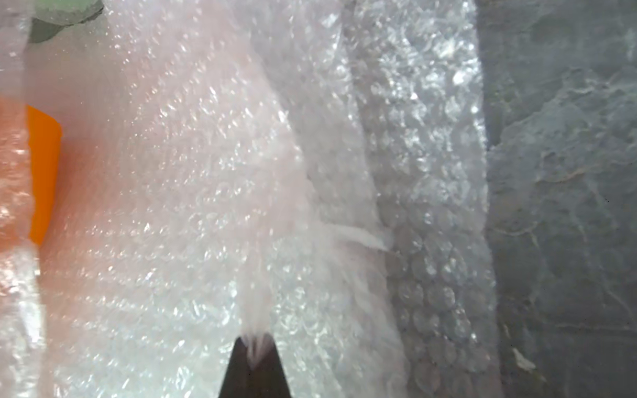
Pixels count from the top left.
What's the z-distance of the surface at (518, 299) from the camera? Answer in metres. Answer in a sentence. The surface at (518, 299) is at a depth of 0.152 m.
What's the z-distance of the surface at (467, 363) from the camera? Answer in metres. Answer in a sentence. The surface at (467, 363) is at a depth of 0.151 m.
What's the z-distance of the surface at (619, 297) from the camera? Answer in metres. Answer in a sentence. The surface at (619, 297) is at a depth of 0.147 m.
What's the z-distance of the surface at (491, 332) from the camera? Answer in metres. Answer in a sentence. The surface at (491, 332) is at a depth of 0.151 m.
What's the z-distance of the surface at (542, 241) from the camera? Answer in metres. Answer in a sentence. The surface at (542, 241) is at a depth of 0.154 m.
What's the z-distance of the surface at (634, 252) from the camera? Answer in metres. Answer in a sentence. The surface at (634, 252) is at a depth of 0.148 m.
